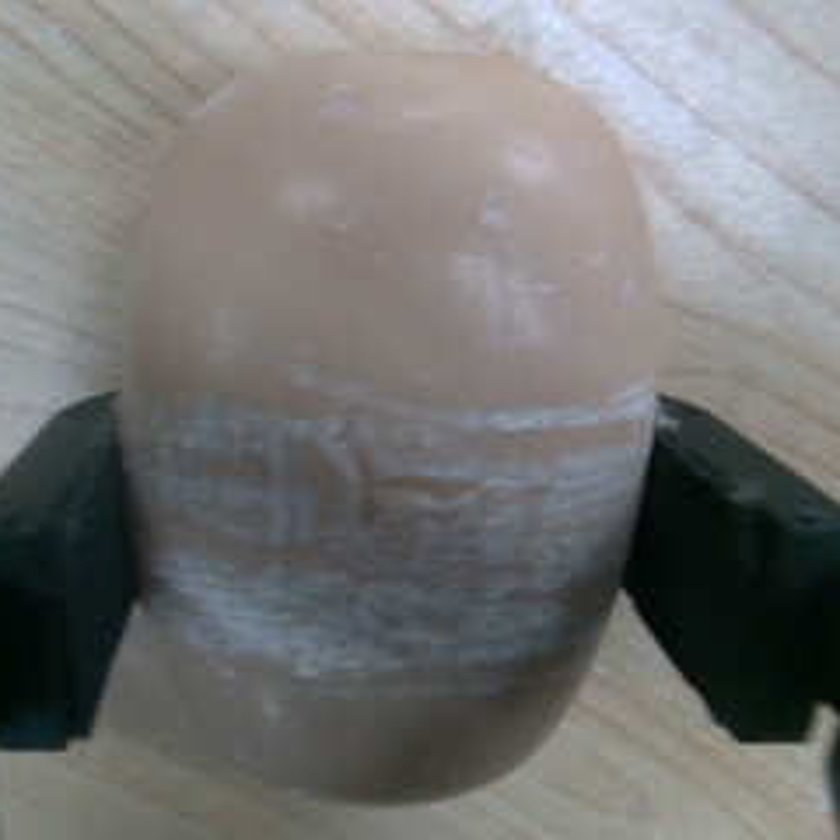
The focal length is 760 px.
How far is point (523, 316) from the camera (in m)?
0.066
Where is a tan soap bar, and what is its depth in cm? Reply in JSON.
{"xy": [393, 411], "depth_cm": 6.7}
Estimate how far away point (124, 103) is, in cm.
8.6
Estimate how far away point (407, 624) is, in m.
0.075
